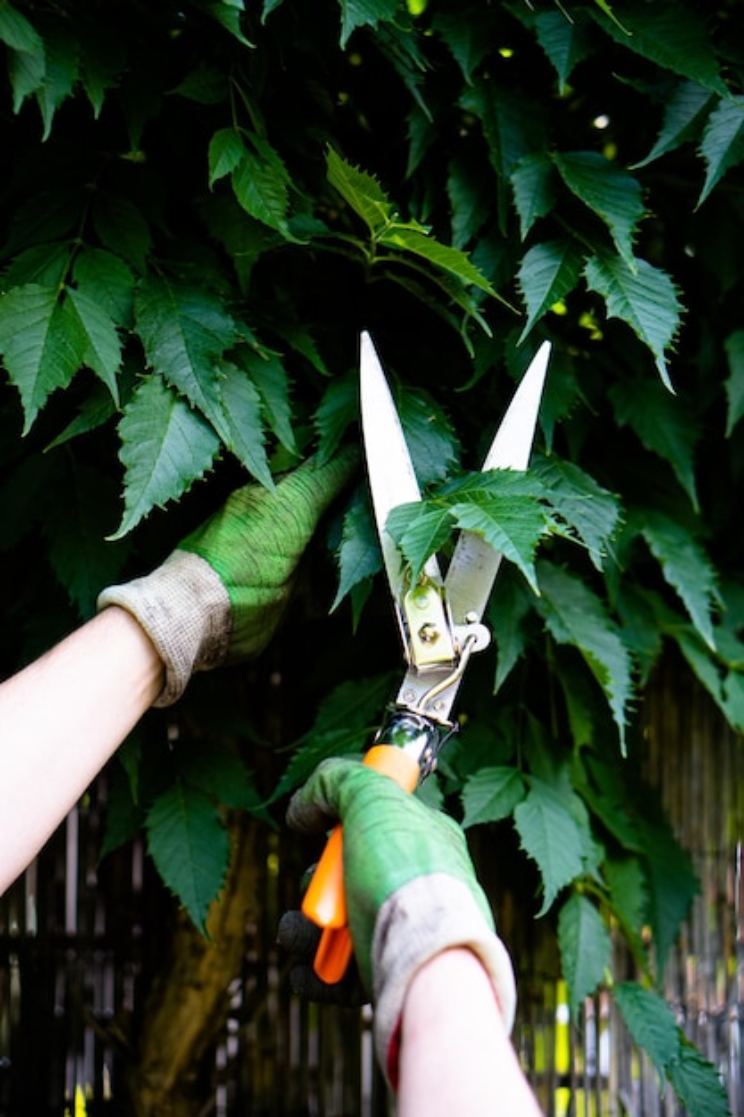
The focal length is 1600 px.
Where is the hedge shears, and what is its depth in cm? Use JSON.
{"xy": [420, 618], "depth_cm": 80.8}
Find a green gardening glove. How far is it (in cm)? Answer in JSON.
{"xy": [402, 887], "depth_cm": 67.2}
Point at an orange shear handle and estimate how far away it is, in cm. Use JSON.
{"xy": [332, 873], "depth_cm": 72.7}
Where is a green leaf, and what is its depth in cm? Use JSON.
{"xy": [587, 636], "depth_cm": 92.0}
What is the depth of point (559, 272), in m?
0.856
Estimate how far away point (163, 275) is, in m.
0.850
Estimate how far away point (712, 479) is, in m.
1.070
